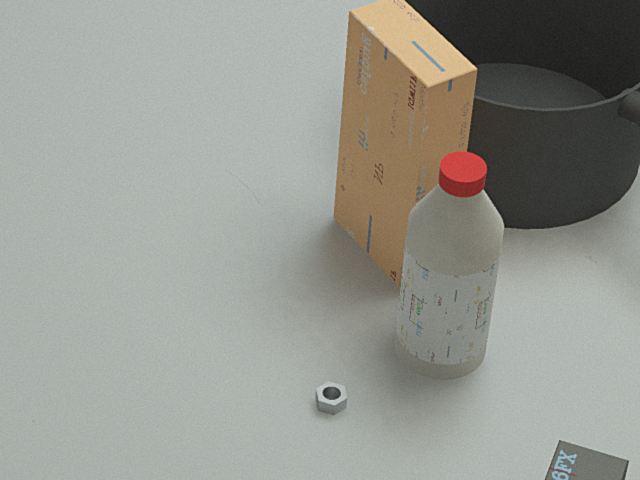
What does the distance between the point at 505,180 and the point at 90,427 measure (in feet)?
1.164

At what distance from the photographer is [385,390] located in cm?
146.4

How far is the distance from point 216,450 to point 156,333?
0.375 ft

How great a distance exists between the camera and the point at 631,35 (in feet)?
5.400

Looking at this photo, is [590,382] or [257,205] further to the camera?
[257,205]

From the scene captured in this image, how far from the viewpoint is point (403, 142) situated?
1.457 m

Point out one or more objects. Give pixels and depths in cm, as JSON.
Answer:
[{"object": "box", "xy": [396, 124], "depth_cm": 145.7}]

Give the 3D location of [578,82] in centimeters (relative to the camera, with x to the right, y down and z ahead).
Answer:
(20.4, -12.5, 171.3)

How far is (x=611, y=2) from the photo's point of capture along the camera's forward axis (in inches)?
65.02

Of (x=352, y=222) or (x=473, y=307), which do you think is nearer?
(x=473, y=307)

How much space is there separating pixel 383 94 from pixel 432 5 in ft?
0.717

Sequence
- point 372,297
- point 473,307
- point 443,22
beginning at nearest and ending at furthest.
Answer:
point 473,307 → point 372,297 → point 443,22

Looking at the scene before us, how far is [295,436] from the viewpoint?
142.9cm

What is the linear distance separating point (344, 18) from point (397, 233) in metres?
0.312

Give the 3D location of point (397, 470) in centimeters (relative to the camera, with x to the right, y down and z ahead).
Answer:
(5.1, 15.0, 141.2)

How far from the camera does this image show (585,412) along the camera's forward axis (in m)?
1.458

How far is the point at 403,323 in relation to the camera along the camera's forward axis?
146.3cm

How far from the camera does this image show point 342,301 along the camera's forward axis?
5.001ft
